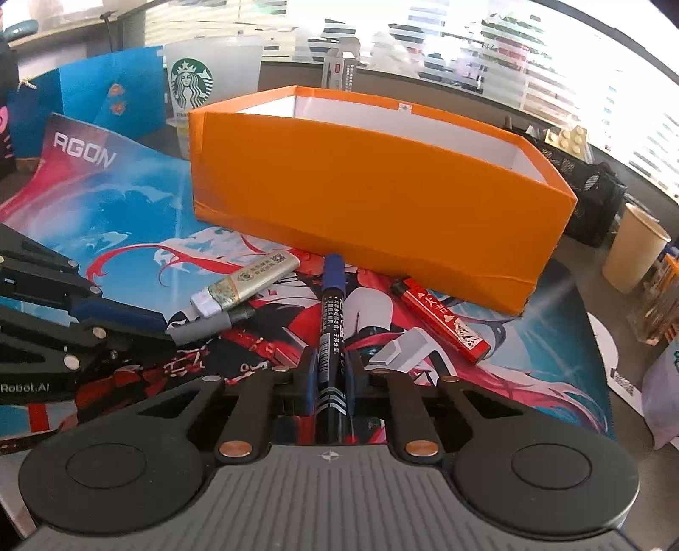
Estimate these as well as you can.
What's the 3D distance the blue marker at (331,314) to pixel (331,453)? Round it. 12 centimetres
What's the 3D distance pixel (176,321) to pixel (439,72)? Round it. 50 centimetres
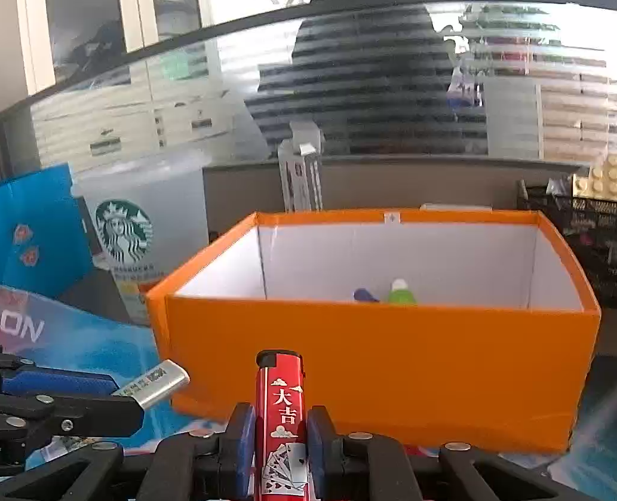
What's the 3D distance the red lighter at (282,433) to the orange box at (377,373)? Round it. 14 centimetres
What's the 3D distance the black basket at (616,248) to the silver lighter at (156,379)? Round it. 45 centimetres
